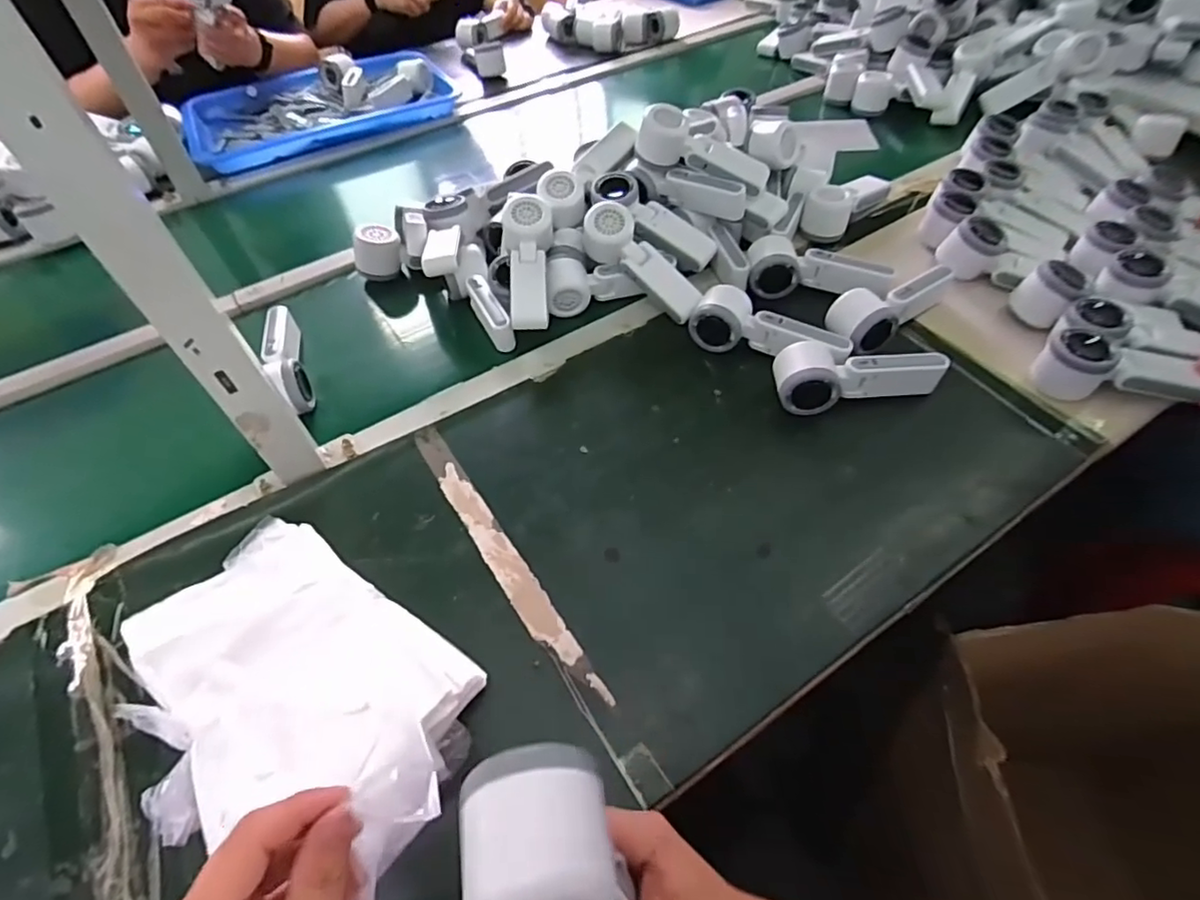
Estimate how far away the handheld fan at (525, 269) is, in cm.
68.1
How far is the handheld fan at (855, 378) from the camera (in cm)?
60.2
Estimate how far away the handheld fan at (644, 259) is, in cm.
69.1
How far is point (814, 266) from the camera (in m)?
0.674
